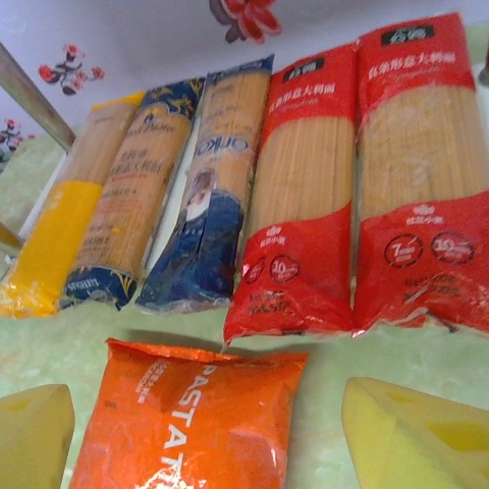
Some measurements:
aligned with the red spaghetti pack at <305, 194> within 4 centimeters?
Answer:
no
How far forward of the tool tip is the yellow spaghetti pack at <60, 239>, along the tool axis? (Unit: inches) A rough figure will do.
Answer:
about 11 inches
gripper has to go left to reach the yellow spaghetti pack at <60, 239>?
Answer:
yes
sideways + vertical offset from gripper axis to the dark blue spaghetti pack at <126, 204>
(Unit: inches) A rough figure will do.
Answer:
3 inches left / 2 inches down
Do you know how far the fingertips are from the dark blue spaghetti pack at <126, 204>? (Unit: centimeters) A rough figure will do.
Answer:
about 29 centimeters
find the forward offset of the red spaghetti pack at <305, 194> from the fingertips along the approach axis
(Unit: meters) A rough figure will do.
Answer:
about 0.20 meters
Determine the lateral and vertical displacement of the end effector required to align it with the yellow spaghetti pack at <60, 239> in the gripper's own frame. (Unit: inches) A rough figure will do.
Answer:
5 inches left / 3 inches down
